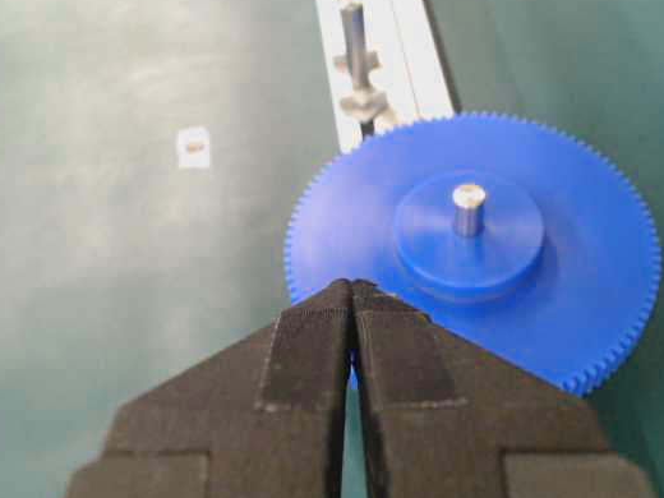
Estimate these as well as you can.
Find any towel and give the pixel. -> No towel visible
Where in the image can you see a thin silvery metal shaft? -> <469, 210>
